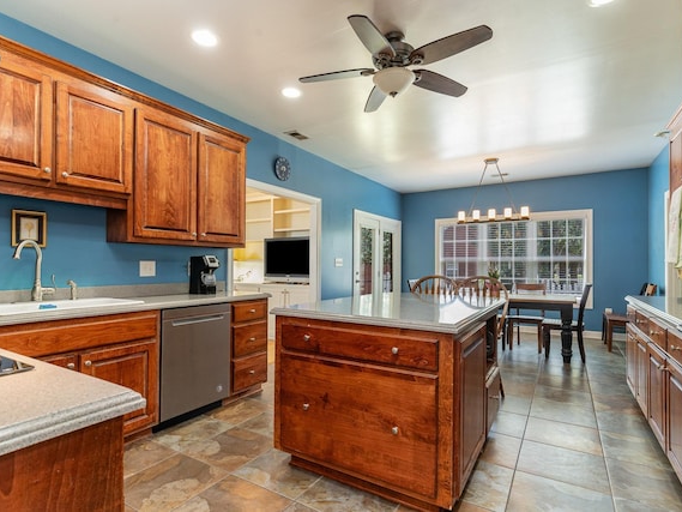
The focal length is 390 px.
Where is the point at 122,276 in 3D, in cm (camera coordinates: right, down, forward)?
(-163, 15, 288)

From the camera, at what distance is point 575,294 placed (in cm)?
606

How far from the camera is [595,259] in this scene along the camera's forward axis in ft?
19.4

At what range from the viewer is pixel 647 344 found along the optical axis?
7.91ft

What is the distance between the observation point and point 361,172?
19.4 feet

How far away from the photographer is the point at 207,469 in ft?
6.97

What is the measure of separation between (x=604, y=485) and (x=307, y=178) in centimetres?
402

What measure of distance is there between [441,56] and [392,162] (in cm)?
321

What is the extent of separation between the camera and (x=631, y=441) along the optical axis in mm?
2429

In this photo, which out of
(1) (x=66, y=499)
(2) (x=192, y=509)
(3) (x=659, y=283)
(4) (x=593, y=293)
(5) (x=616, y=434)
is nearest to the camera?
(1) (x=66, y=499)

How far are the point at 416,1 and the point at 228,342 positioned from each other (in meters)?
2.58

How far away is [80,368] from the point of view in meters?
2.12

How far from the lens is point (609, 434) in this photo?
2.54 m

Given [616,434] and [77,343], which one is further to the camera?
[616,434]

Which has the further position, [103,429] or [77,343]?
[77,343]

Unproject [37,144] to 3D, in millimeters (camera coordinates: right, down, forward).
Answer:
(-1680, -618, 2145)

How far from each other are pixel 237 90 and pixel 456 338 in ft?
8.93

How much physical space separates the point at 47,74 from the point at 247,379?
7.94 feet

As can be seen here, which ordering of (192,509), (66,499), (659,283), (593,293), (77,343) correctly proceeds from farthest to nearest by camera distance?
(593,293)
(659,283)
(77,343)
(192,509)
(66,499)

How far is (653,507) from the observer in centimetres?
179

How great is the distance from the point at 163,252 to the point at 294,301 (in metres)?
2.35

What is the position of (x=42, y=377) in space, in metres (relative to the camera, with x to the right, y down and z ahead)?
(-0.64, 0.26, 0.83)

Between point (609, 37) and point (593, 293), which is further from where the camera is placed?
point (593, 293)
